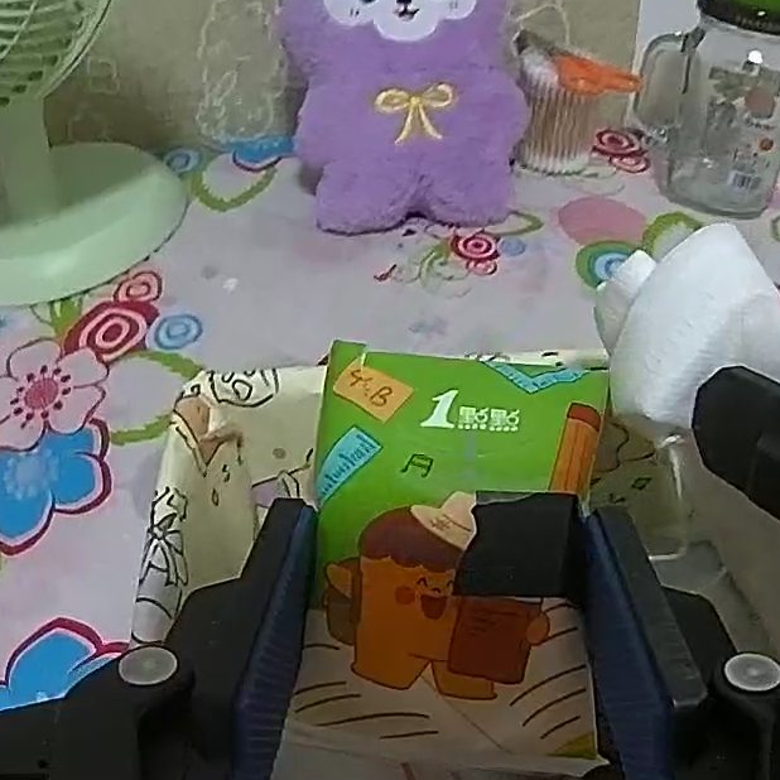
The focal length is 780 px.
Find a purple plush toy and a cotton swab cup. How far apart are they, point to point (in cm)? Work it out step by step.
Purple plush toy: at (403, 68), depth ≈ 41.7 cm
Cotton swab cup: at (561, 106), depth ≈ 48.8 cm
Offset across the image ≈ 9.9 cm
Depth offset = 48.8 - 41.7 = 7.1 cm
Distance = √(offset across the image² + depth offset²) = √(9.9² + 7.1²) = 12.2 cm
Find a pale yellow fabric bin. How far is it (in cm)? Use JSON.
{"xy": [181, 523], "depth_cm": 17.8}
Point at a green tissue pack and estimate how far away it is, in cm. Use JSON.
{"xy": [461, 523], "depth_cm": 11.3}
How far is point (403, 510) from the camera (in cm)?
11.4
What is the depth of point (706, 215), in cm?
48.3
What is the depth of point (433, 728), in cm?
9.9
